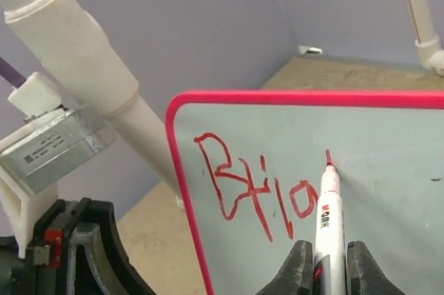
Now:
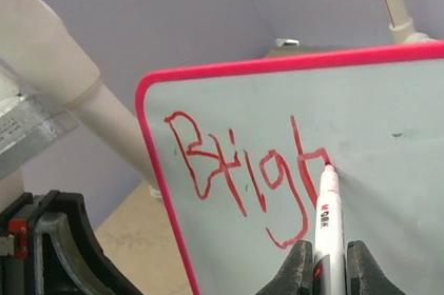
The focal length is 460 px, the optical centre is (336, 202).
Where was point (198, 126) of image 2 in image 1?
[228, 149]
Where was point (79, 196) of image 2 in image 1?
[110, 205]
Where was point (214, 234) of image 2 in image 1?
[237, 251]
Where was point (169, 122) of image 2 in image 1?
[198, 142]
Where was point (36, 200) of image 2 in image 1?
[68, 207]
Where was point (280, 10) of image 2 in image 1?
[306, 18]
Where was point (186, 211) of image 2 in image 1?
[208, 226]
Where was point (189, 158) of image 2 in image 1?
[217, 179]
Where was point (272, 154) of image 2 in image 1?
[304, 184]
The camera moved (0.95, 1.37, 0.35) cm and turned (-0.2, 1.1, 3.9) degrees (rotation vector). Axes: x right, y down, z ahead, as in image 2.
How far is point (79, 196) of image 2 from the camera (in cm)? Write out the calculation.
Same point in image 1: (110, 205)
Lens distortion: small
Corrected for the turn = (110, 205) rotated by (0.2, -1.1, -3.9) degrees = (100, 219)
Shift in y = 219 − 196 = 23 px
Pixels from centre = 219 − 202 = 17 px
Depth = (focal length × move down − pixels from centre × move ahead) ÷ shift = (460 × 1.37 − 17 × 0.35) ÷ 23 = (630.2 − 5.95) ÷ 23 = 624.25 ÷ 23 = 27.1 cm
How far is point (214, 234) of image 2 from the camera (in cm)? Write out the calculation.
Same point in image 1: (237, 251)
Lens distortion: small
Corrected for the turn = (237, 251) rotated by (0.2, -1.1, -3.9) degrees = (231, 257)
Shift in y = 257 − 234 = 23 px
Pixels from centre = 257 − 202 = 55 px
Depth = (focal length × move down − pixels from centre × move ahead) ÷ shift = (460 × 1.37 − 55 × 0.35) ÷ 23 = (630.2 − 19.25) ÷ 23 = 610.95 ÷ 23 = 26.6 cm
